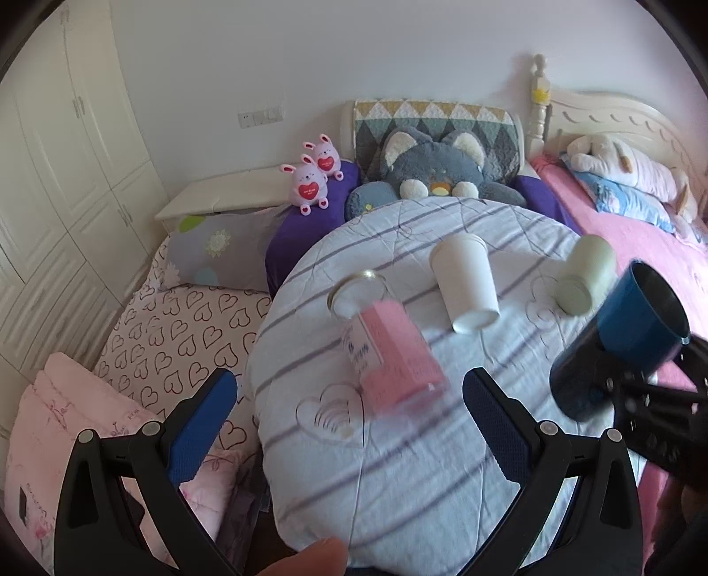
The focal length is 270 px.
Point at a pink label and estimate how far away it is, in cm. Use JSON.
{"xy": [385, 346], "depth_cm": 20.6}
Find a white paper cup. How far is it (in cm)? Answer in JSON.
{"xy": [467, 284], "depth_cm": 25.4}
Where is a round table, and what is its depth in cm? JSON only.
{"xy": [421, 479], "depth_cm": 18.2}
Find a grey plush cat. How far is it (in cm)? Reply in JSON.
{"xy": [438, 173], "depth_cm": 81.3}
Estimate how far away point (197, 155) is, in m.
1.316
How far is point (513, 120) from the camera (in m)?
0.783
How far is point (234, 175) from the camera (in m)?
1.366
